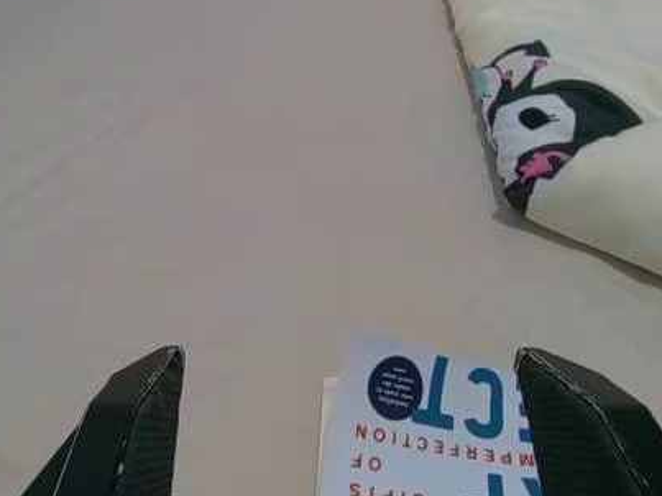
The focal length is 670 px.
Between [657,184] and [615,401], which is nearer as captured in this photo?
[615,401]

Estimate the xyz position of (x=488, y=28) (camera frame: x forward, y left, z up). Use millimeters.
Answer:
(611, -139, 194)

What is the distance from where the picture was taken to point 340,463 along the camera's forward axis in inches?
13.71

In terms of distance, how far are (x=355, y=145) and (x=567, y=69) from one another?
7.01 inches

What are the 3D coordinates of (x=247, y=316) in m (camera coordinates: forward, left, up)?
(0.474, 0.060, -0.049)

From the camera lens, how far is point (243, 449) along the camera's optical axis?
0.407 metres

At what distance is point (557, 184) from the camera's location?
46.2 centimetres

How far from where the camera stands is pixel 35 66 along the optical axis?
0.747 meters

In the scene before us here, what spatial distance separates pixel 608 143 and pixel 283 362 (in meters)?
0.259

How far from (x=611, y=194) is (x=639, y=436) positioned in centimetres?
39.6

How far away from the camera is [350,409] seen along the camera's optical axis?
1.180ft

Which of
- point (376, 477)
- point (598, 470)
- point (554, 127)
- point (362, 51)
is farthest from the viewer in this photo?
point (362, 51)

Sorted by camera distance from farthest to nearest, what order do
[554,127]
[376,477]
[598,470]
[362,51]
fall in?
1. [362,51]
2. [554,127]
3. [376,477]
4. [598,470]

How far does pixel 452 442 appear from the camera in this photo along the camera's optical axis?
374mm

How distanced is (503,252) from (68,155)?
1.314 ft

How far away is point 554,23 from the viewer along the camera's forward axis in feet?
1.904

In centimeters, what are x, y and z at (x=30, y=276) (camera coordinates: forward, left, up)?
(51.4, 23.8, -2.3)

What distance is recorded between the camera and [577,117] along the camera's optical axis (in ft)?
1.623

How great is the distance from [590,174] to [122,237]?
0.353 metres

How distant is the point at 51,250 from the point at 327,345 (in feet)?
0.810

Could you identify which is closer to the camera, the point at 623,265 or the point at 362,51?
the point at 623,265

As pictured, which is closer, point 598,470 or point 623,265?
point 598,470

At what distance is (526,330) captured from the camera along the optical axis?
450 millimetres
